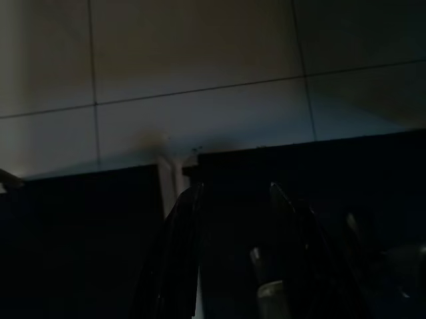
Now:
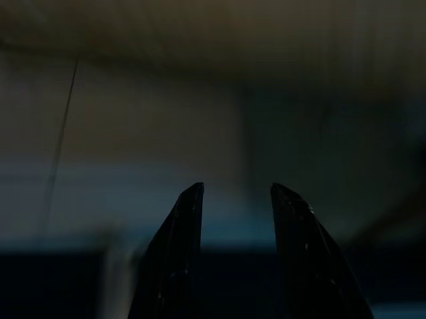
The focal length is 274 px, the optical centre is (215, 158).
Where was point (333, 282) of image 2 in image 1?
on the gripper
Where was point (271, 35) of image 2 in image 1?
out of view
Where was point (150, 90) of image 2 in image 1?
out of view
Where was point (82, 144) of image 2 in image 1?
[115, 64]
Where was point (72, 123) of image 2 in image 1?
[100, 44]
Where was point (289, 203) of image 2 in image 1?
on the gripper
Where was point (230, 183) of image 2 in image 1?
[279, 82]
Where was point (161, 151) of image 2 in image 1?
[197, 57]
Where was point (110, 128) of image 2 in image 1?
[139, 41]
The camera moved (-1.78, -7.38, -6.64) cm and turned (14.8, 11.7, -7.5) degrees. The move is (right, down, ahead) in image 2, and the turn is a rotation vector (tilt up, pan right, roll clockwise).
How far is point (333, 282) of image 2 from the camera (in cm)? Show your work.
Same point in image 1: it moves with the camera, so can't triangulate
Estimated depth ≈ 6.6 cm
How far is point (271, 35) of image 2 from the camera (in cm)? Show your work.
Same point in image 1: out of view, so can't triangulate
Estimated depth ≈ 85.3 cm
